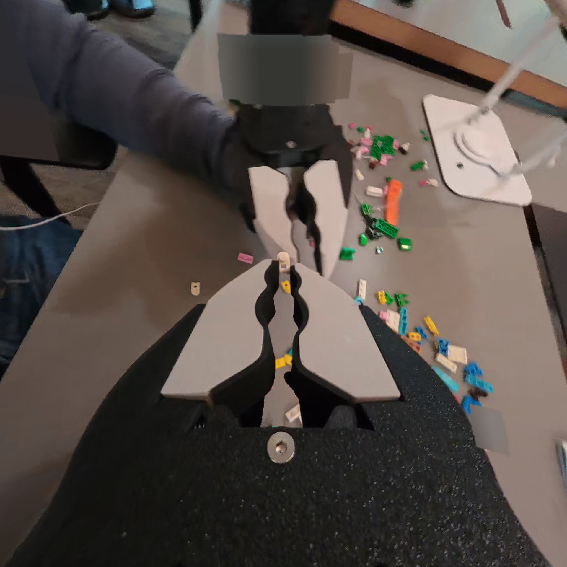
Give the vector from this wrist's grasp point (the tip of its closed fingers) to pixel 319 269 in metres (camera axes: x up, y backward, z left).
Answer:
(0.000, -0.027, -0.025)

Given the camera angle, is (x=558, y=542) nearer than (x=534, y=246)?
Yes

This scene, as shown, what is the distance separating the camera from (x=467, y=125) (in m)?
0.429

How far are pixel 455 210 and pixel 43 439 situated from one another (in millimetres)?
530

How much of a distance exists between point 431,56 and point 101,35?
54.6cm

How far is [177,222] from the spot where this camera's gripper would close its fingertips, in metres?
0.181

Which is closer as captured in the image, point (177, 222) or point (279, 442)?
point (279, 442)

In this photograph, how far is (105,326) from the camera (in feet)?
0.718

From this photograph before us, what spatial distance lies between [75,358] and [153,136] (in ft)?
0.770

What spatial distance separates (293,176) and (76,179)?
1.276 metres

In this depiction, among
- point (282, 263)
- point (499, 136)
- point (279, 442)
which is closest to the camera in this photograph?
point (279, 442)

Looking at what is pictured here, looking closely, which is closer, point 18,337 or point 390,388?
point 390,388

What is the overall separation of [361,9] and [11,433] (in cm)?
72.3

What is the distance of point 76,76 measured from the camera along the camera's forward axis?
0.240 meters

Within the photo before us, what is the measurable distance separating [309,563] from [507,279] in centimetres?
43.0

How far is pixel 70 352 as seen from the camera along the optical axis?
20.7 cm

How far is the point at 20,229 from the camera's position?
34.7cm

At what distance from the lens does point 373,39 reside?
1.509 feet

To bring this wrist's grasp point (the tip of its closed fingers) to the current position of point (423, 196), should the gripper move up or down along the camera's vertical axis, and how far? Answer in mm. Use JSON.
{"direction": "up", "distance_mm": 120}

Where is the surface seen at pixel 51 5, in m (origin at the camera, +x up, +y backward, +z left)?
(0.259, -0.221, 0.216)

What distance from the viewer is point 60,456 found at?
184 millimetres

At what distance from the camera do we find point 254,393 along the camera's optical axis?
0.071 m

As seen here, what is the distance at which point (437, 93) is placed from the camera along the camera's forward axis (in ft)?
1.490

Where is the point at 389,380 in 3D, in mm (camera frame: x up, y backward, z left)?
(-27, -67, -30)

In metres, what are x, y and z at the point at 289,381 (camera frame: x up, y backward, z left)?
(-0.096, -0.232, -0.006)

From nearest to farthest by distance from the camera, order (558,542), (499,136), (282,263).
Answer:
(282,263) → (558,542) → (499,136)

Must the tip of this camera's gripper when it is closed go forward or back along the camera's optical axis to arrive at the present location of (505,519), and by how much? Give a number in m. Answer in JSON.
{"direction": "back", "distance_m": 0.099}
